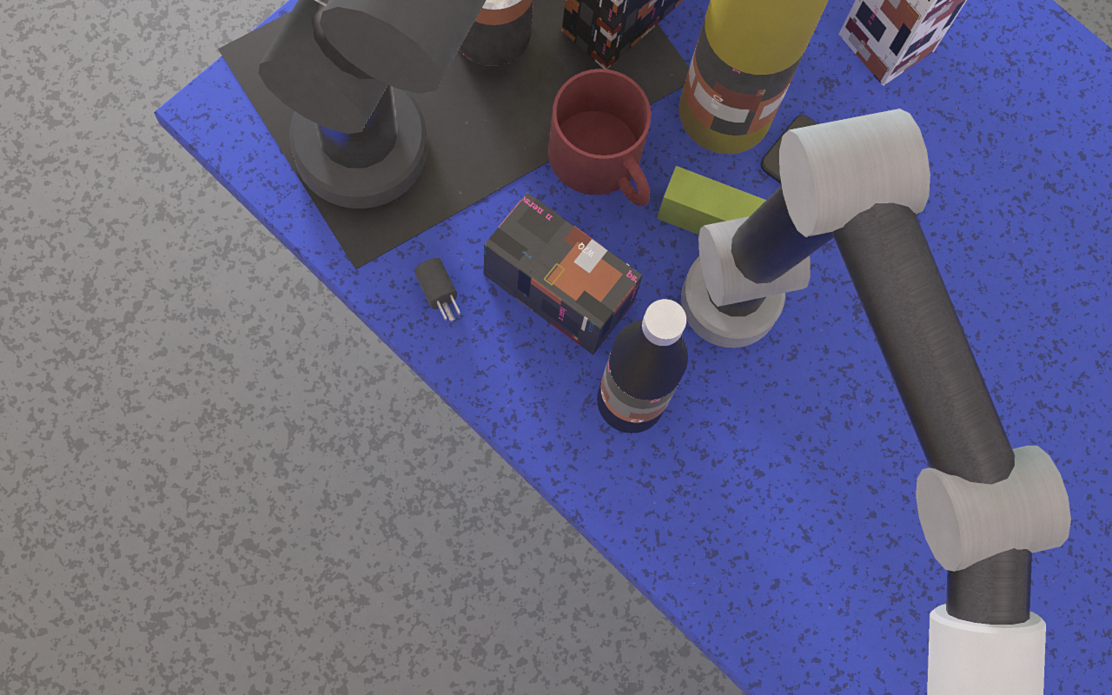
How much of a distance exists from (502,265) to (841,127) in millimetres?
404

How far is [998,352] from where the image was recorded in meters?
1.255

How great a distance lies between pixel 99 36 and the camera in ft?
6.670

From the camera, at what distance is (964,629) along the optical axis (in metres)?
0.879

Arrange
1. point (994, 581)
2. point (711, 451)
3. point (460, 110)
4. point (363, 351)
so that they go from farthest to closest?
1. point (363, 351)
2. point (460, 110)
3. point (711, 451)
4. point (994, 581)

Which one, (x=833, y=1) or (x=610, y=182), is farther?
(x=833, y=1)

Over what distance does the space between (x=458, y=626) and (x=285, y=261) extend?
0.560 m

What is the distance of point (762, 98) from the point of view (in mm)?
1190

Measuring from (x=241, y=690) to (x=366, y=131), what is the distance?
90.3 cm

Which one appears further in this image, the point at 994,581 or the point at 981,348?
the point at 981,348

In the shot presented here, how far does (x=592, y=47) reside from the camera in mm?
1297

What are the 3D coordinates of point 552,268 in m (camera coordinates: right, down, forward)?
(-0.003, -0.067, 1.172)

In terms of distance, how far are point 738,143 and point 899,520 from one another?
36.6 centimetres

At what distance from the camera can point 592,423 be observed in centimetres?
121.5

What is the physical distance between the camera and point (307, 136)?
1.238m

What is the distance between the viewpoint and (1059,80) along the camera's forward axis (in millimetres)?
1338

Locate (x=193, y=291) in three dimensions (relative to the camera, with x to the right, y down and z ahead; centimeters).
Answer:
(-50.1, -7.7, 193.0)
